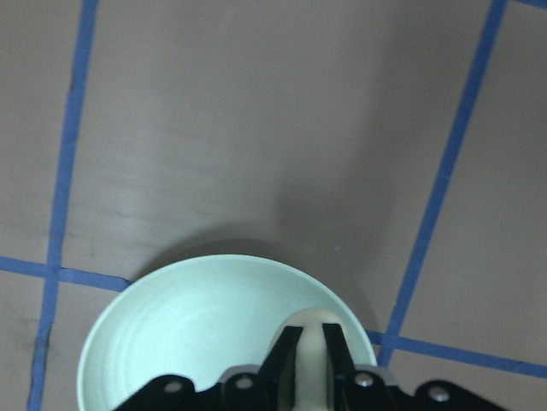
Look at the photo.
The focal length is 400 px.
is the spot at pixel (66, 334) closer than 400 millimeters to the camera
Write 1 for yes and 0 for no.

1

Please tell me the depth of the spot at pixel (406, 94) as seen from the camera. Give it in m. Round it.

0.25 meters

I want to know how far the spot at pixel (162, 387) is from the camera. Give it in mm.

109 millimeters

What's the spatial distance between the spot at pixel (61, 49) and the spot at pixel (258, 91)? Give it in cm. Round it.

12 centimeters

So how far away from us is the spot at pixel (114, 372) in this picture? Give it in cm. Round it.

27 centimeters

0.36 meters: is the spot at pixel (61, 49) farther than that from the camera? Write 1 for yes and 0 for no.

0

